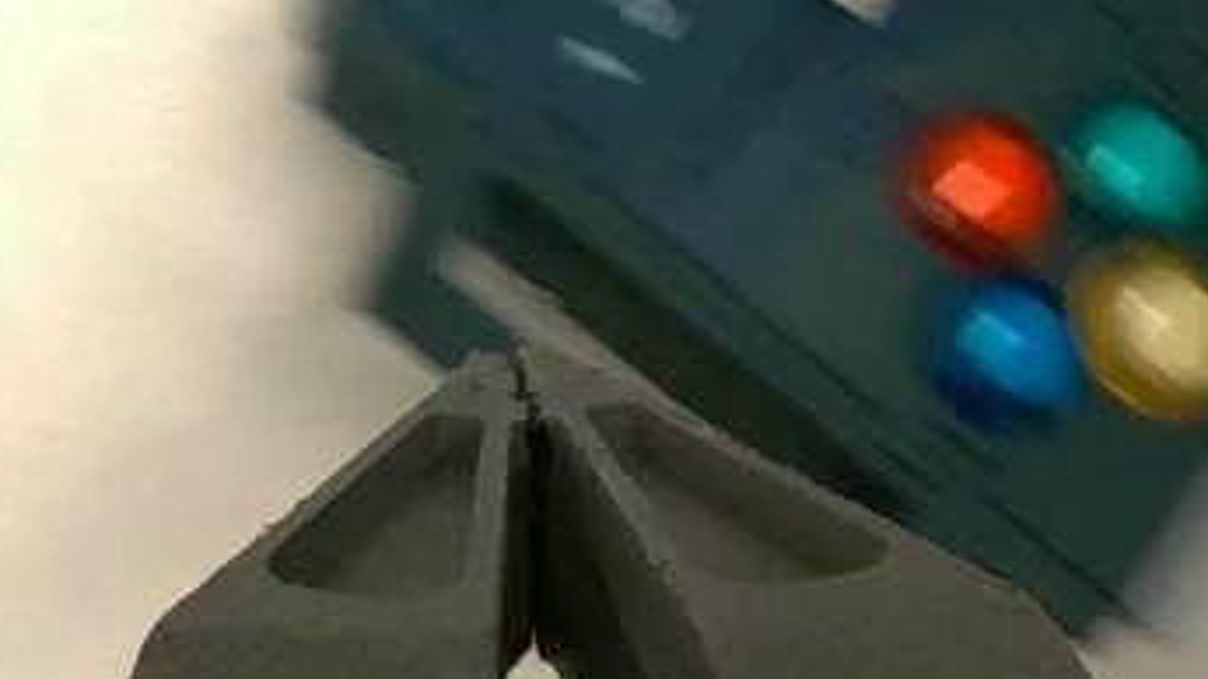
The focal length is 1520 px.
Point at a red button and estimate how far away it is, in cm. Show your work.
Pixel: (975, 183)
Edges: (901, 190), (1059, 190)
Size in pixels = 1059 - 901 = 158 px
True size: about 3.3 cm
Depth = focal length * true size / size in pixels = 1520 * 3.3 / 158 = 31.7 cm
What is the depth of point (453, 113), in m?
0.31
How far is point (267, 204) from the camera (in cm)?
38.2
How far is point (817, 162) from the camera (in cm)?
31.2
